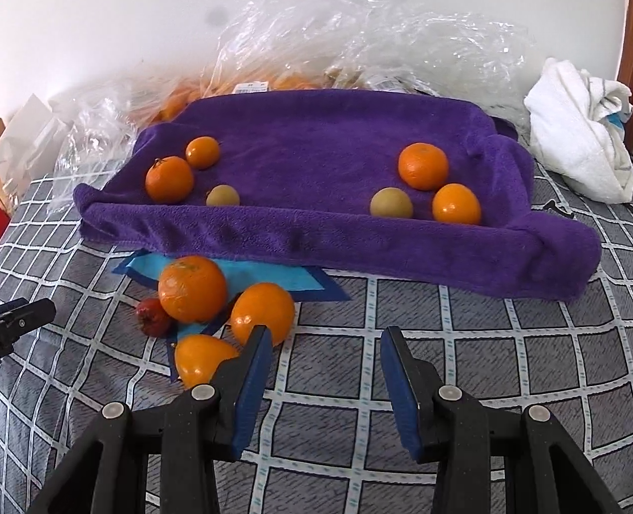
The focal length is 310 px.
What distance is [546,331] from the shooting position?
140 mm

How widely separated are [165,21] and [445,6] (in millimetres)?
434

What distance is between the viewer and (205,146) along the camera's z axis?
0.260 metres

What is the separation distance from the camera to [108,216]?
19.9 centimetres

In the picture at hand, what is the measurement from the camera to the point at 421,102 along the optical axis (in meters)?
0.283

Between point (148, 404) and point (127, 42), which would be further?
point (127, 42)

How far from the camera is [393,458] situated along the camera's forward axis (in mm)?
115

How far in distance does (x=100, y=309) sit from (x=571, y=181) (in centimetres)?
41.9

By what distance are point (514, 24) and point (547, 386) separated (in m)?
0.487

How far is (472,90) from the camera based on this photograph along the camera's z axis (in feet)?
1.073

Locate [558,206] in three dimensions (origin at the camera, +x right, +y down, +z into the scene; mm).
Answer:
(204, -42, 201)

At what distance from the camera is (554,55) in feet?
0.998

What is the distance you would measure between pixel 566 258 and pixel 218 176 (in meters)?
0.275

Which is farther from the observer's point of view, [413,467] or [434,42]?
[434,42]

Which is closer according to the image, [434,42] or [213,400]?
[213,400]

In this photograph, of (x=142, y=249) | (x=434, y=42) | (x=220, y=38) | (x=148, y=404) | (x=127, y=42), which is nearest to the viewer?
(x=148, y=404)

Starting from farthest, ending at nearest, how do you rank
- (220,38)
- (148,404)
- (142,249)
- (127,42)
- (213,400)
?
(127,42) > (220,38) > (142,249) > (148,404) > (213,400)

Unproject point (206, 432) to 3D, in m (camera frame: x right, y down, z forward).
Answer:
(-0.028, 0.044, 0.065)

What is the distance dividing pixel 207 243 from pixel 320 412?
126 millimetres

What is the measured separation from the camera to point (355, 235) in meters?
0.169

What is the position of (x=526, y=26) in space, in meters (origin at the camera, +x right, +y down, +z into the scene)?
(0.317, -0.352, 0.287)

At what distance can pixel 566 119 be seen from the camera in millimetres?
205

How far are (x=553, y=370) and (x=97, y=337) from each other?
0.919 feet
